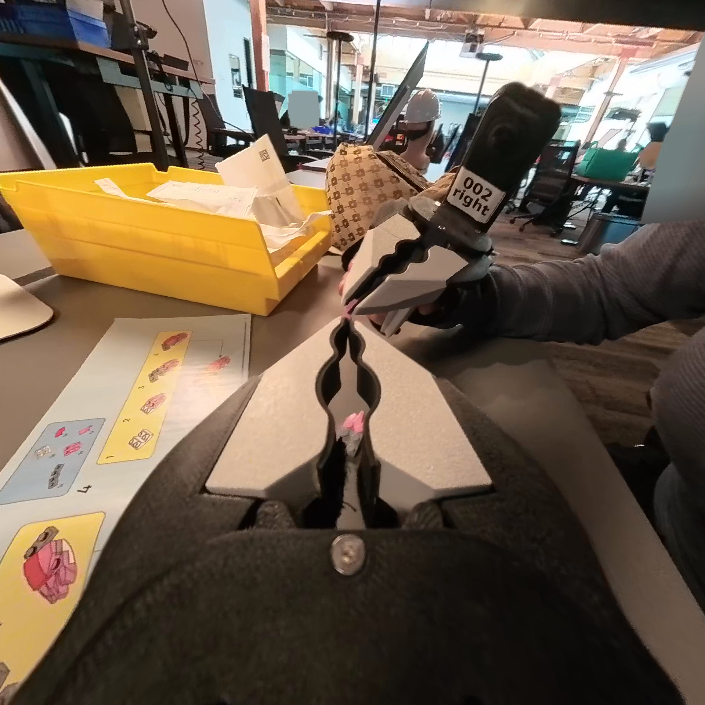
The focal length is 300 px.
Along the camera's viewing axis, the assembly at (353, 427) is 20.9 cm out.
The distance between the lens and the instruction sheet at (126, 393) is 21.8 cm.
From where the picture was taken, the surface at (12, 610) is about 10.4 cm away.
